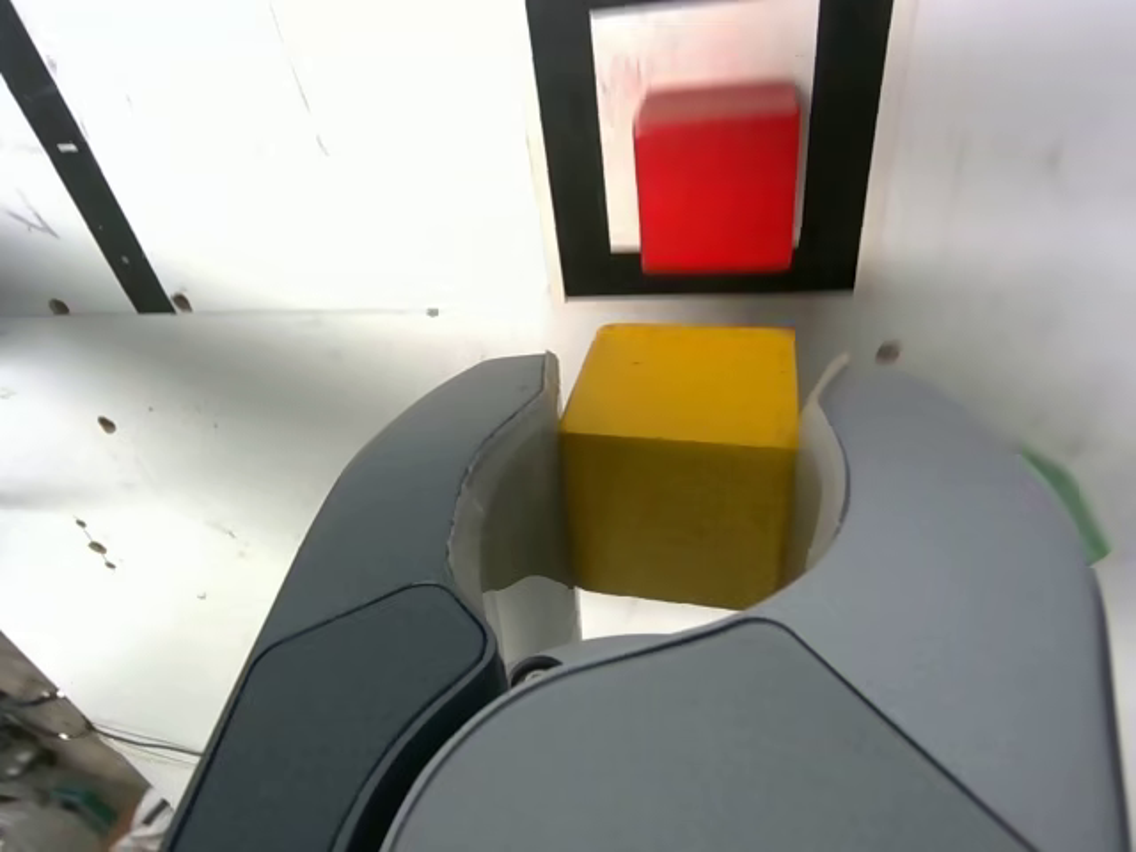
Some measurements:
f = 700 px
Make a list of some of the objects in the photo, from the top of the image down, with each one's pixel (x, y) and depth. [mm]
- red cube: [716, 167], 173 mm
- green object: [82, 801], 2968 mm

